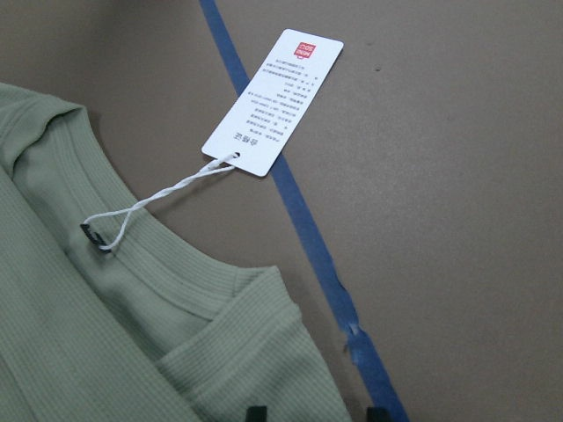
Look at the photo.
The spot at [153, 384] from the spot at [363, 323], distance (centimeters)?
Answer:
About 9.0 cm.
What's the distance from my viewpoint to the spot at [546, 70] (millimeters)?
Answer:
About 213 mm.
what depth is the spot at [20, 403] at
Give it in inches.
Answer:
About 6.8 in.
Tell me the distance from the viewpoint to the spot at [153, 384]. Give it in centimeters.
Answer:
About 16.5 cm.
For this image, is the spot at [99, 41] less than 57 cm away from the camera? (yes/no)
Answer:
Yes.
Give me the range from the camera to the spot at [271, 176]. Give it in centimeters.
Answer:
About 21.0 cm.
